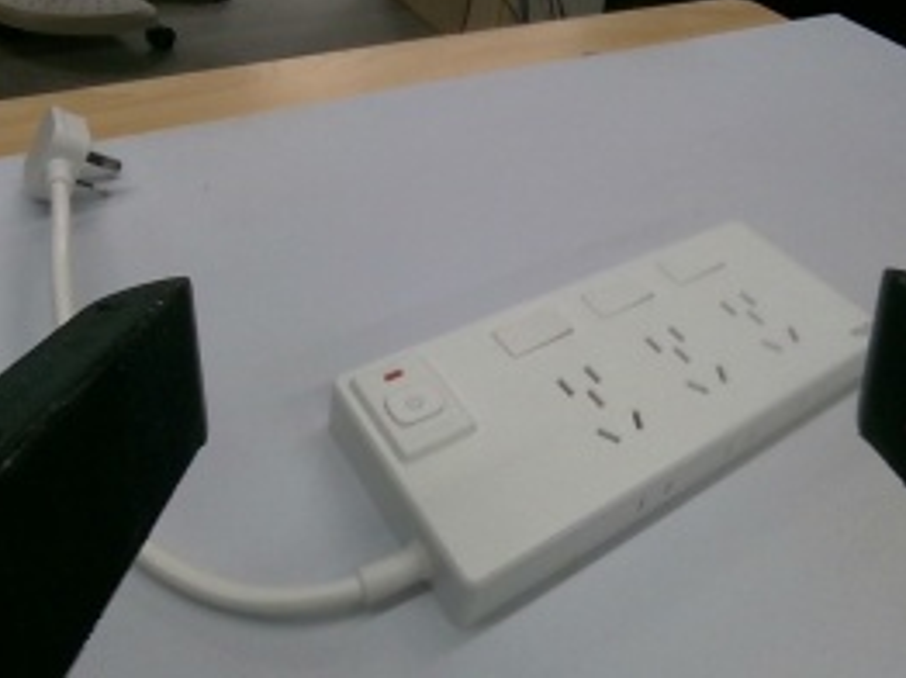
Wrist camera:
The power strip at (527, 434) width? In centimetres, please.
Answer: Roughly 8.8 cm.
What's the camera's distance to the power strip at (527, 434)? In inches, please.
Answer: 9.7 in.
